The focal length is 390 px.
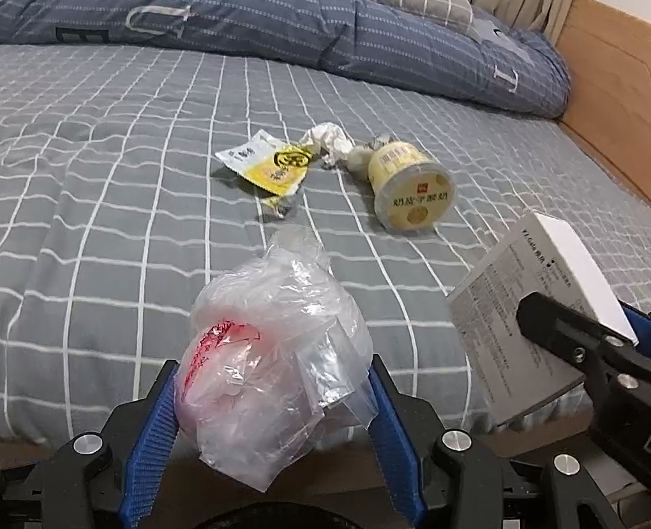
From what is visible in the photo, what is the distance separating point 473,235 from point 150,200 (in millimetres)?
341

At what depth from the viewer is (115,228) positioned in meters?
0.274

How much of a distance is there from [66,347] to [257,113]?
45.2 centimetres

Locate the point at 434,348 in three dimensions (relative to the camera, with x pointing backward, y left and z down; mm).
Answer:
(-283, -83, 62)

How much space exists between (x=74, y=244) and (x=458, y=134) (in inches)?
29.53

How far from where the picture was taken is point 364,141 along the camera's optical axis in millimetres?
557

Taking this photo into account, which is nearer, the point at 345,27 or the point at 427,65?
the point at 345,27

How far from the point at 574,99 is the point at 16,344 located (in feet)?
5.540

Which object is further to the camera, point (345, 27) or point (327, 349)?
point (345, 27)

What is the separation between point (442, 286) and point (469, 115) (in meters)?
0.823

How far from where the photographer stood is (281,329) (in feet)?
0.326

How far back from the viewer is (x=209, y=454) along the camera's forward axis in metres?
0.088

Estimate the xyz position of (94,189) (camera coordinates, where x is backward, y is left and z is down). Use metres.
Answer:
(-0.304, 0.204, -0.070)

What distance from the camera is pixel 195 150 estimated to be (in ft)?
1.333

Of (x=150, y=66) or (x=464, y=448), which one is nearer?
(x=464, y=448)

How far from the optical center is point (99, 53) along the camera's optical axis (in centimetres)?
68.5

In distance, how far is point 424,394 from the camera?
0.887 ft

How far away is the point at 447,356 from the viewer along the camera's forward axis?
11.15 inches

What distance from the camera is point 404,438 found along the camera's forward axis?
0.079 meters

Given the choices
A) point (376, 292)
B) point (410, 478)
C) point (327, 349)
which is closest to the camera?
point (410, 478)

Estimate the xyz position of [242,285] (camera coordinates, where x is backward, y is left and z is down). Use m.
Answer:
(-0.107, 0.023, 0.006)

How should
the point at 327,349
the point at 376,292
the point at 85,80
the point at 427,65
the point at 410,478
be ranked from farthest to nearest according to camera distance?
the point at 427,65 → the point at 85,80 → the point at 376,292 → the point at 327,349 → the point at 410,478

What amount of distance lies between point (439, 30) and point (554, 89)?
0.557 metres
